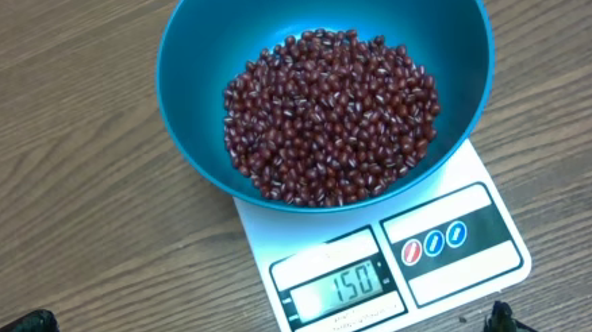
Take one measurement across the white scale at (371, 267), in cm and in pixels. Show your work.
Physical span ≈ 15.3 cm
Edge pixels: (263, 285), (500, 197)
Span in pixels = √((500 − 263)² + (285 − 197)²) = 253 px
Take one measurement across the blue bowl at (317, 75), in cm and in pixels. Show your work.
Physical span ≈ 16.5 cm
Edge pixels: (156, 75), (492, 75)
Span in pixels = 492 − 156 = 336 px
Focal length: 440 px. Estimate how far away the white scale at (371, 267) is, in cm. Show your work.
Distance from the camera = focal length × physical span ÷ span in pixels = 440 × 15.3 ÷ 253 = 26.6 cm
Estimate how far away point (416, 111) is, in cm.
25.4
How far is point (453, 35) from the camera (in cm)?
23.9
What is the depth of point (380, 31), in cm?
28.1
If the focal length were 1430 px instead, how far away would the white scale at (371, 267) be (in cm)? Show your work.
Distance from the camera = focal length × physical span ÷ span in pixels = 1430 × 15.3 ÷ 253 = 86.5 cm
